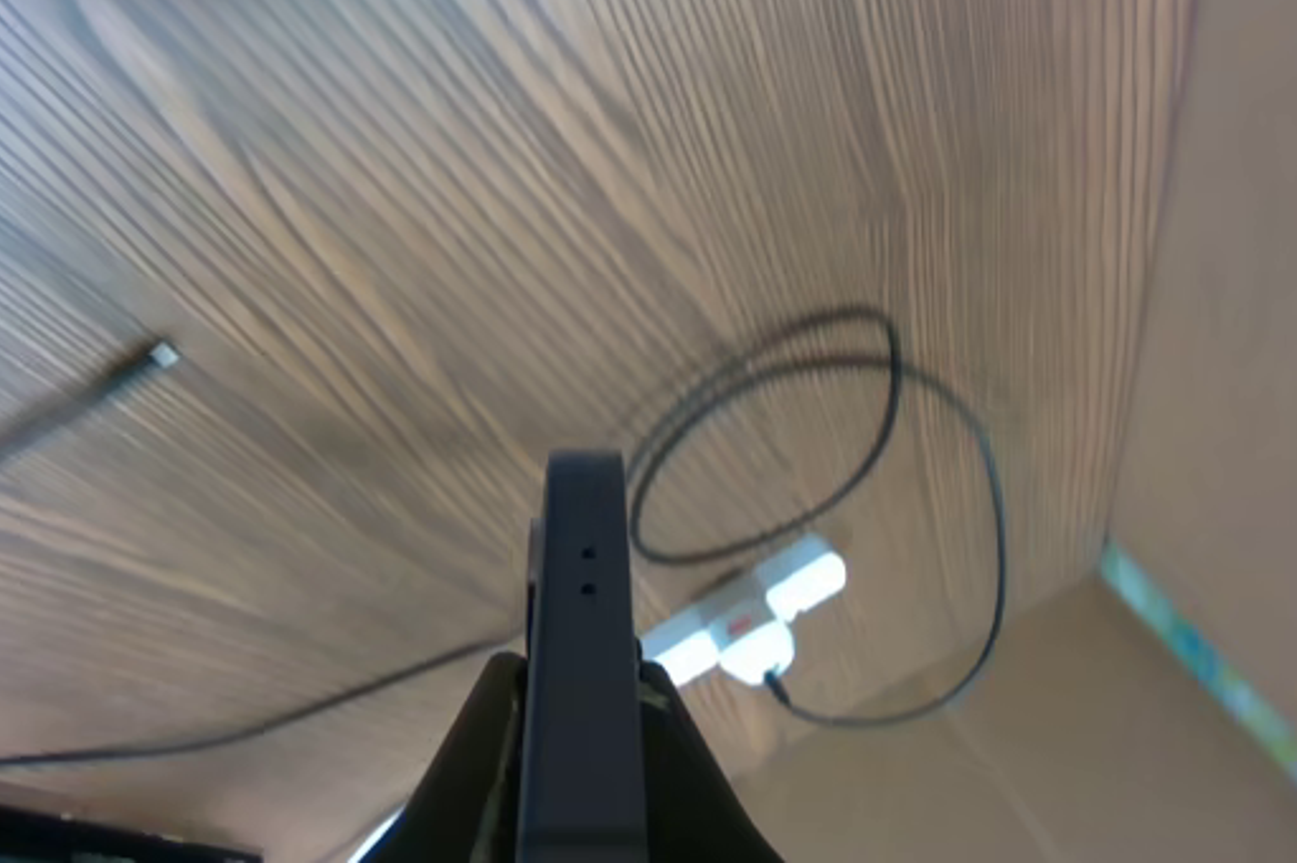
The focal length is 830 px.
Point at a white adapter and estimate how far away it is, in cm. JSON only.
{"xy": [727, 633], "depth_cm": 55.7}
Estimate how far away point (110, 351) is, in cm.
30.1
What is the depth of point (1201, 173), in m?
0.433
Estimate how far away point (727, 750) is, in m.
0.845
